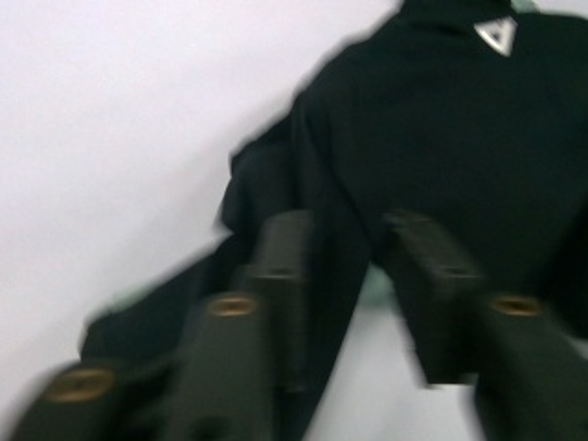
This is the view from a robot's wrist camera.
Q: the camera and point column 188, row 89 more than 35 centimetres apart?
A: No
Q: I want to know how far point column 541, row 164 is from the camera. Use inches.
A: 7.4 inches
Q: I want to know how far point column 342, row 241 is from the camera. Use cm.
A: 15.8 centimetres
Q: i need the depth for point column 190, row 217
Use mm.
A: 195 millimetres
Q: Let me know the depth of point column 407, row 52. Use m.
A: 0.216 metres
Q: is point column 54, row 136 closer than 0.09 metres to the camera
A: No
